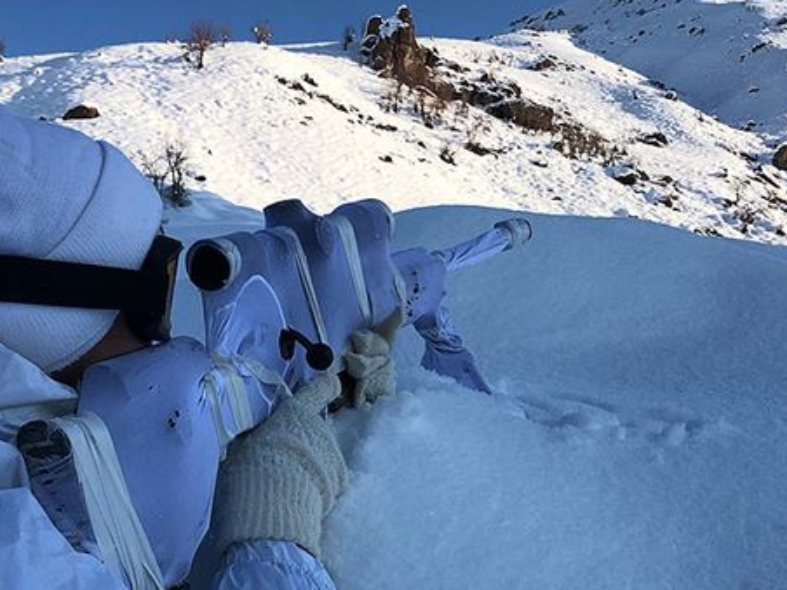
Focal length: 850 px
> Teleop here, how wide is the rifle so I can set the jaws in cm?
Close to 19.9 centimetres.
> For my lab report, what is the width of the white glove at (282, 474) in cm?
Around 12.2 centimetres across.
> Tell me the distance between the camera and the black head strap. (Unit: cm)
It's about 71.2 centimetres away.
